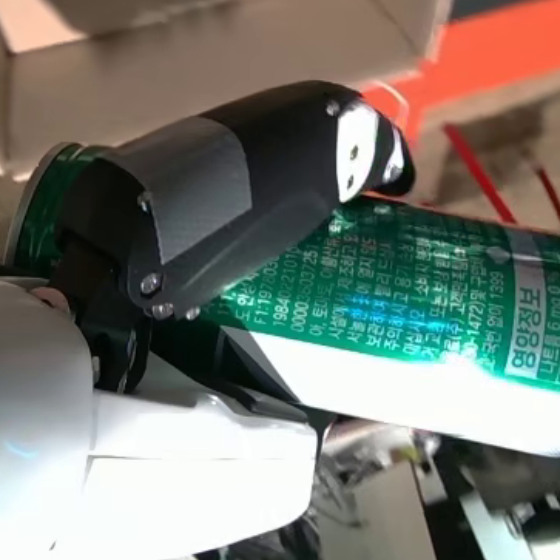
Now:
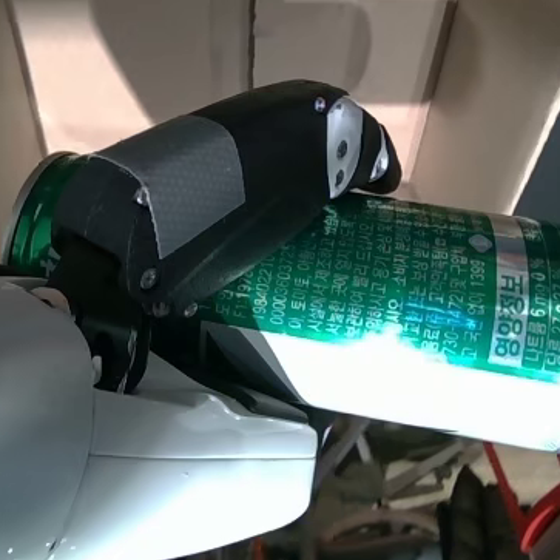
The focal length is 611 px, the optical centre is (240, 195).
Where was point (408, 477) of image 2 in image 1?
hidden
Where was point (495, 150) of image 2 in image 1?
out of view
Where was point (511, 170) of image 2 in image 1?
out of view
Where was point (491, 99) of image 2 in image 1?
out of view
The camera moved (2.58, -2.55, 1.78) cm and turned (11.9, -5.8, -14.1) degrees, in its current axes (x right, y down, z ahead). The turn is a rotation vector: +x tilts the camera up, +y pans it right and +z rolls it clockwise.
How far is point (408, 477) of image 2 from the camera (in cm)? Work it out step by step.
Same point in image 1: hidden, so can't triangulate
Depth ≈ 208.4 cm
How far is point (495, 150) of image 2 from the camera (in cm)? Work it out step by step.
Same point in image 1: out of view, so can't triangulate
Depth ≈ 25.0 cm
